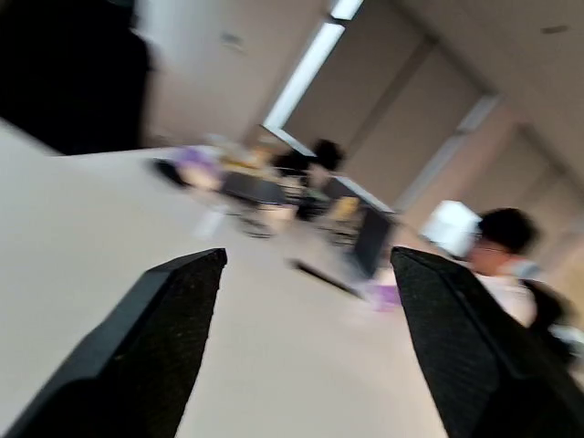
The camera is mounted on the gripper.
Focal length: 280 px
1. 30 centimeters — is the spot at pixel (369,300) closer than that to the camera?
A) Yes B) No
B)
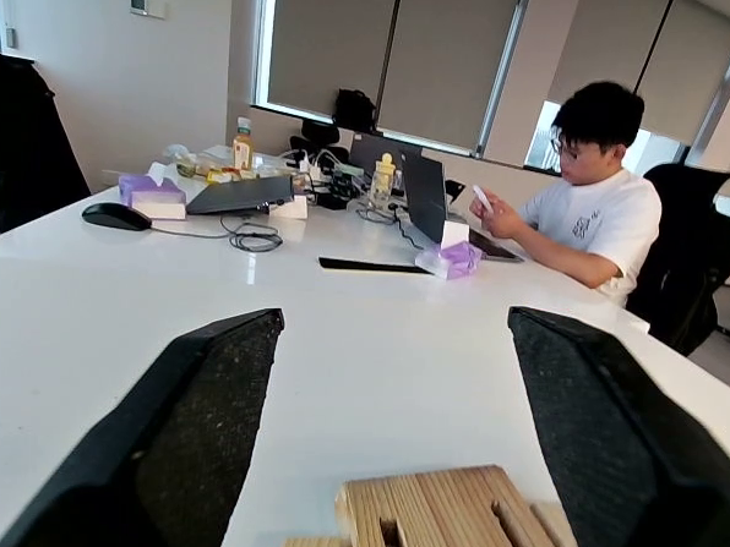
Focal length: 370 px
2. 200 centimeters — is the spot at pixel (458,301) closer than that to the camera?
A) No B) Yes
B)
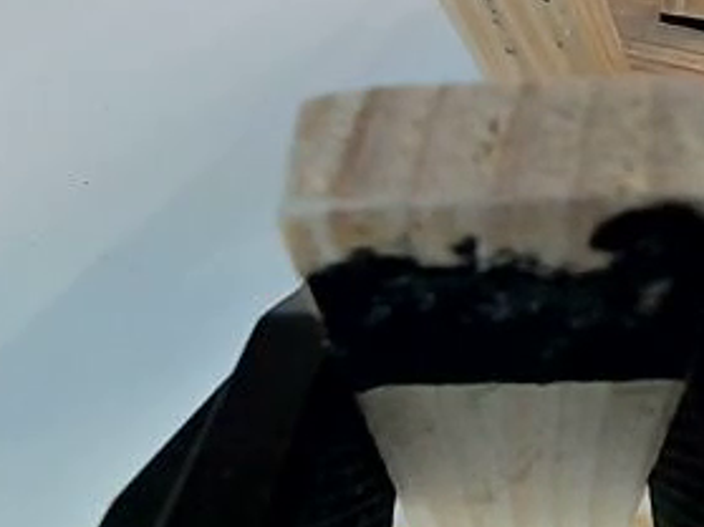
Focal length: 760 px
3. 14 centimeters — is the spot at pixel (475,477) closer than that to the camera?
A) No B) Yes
B)
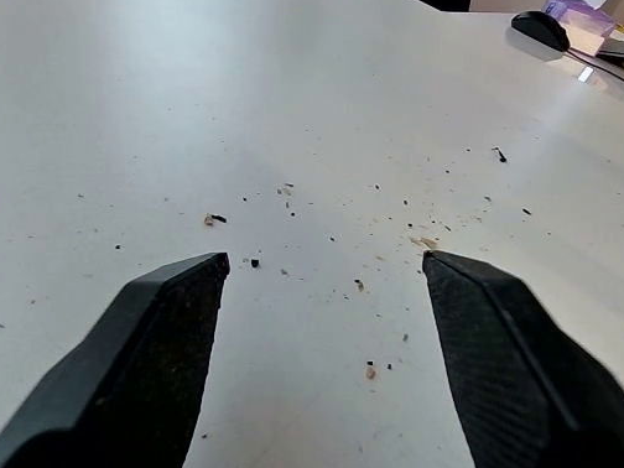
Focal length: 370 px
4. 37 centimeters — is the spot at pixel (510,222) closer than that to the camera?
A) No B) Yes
B)
